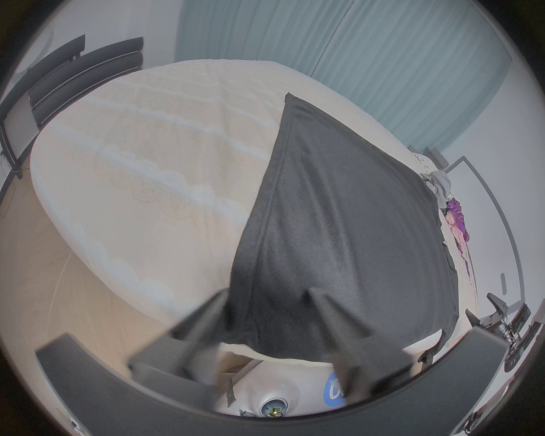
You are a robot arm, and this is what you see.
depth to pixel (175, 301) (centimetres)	7.4
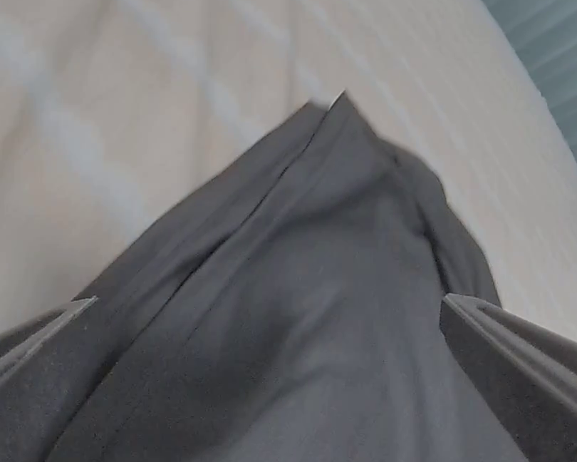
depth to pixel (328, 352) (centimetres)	18.3
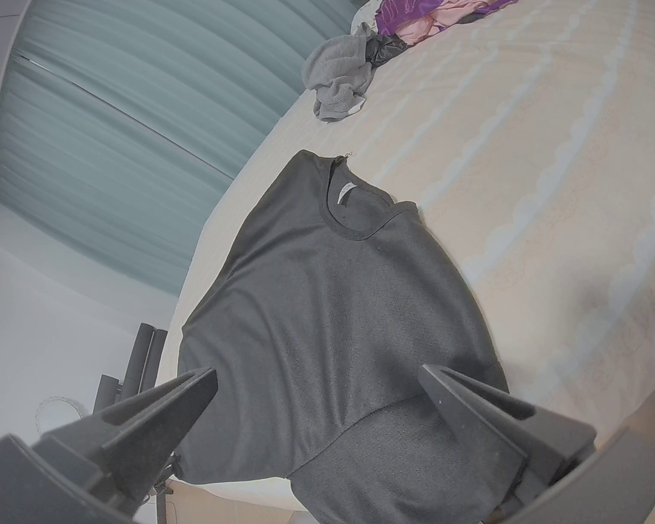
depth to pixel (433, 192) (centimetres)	17.8
